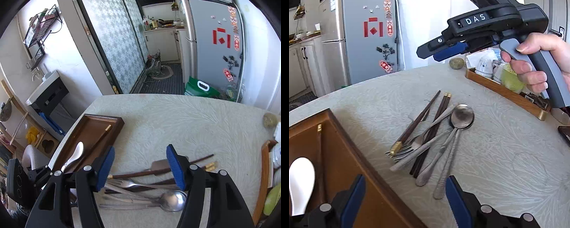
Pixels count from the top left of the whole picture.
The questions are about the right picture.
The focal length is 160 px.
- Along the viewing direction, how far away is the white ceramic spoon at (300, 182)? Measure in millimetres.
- 121 millimetres
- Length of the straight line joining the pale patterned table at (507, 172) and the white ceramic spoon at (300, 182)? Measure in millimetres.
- 278 millimetres
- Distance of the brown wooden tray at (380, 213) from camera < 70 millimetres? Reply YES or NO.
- NO
